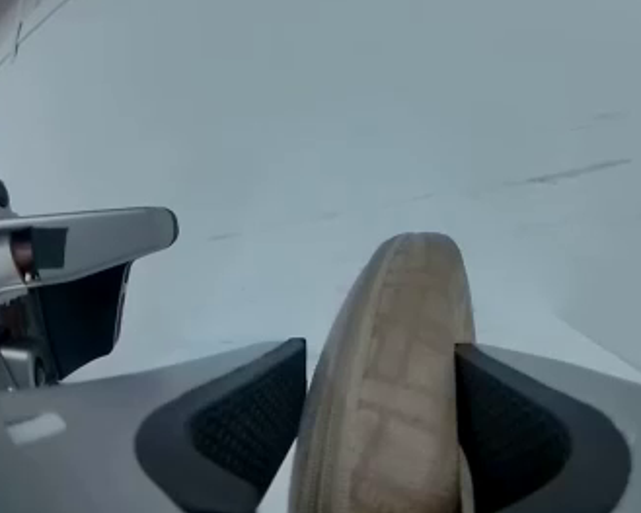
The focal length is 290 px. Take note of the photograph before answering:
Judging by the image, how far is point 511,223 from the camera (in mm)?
520

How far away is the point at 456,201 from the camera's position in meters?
0.546

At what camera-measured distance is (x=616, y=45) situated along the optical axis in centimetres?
36.1

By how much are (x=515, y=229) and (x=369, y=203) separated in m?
0.314

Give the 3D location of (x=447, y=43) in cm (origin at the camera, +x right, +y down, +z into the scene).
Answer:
(26.2, -45.8, 49.3)

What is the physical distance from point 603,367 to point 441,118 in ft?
1.794

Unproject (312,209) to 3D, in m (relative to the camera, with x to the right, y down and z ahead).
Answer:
(-0.018, -0.100, 0.633)

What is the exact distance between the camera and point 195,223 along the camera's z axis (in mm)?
721

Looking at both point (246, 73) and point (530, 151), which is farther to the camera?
point (246, 73)

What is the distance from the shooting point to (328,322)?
661mm

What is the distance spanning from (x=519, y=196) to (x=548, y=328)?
0.935 ft

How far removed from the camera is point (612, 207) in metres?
0.443

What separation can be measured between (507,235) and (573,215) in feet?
0.526

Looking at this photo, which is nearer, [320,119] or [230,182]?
[320,119]

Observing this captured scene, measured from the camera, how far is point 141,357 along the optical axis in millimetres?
844

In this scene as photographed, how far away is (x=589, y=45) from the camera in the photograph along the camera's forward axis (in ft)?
1.272

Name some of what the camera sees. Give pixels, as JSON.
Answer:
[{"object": "case", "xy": [382, 492]}]
